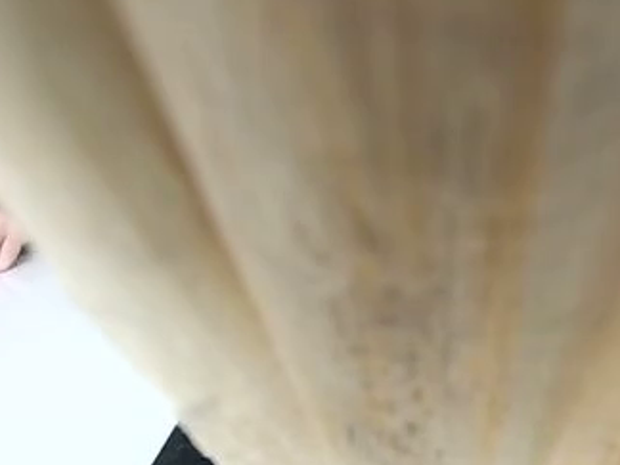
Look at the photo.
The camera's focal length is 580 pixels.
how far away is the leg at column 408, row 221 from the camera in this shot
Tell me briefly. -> The depth of the leg at column 408, row 221 is 1.6 in.
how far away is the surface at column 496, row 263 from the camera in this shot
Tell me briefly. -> The depth of the surface at column 496, row 263 is 1.6 in.
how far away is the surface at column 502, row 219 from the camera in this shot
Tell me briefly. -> The depth of the surface at column 502, row 219 is 1.6 in.
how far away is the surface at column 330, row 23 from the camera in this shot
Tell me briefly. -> The depth of the surface at column 330, row 23 is 1.5 in.
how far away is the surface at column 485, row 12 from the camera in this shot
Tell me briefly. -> The depth of the surface at column 485, row 12 is 1.4 in.
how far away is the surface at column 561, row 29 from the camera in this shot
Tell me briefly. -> The depth of the surface at column 561, row 29 is 1.4 in.
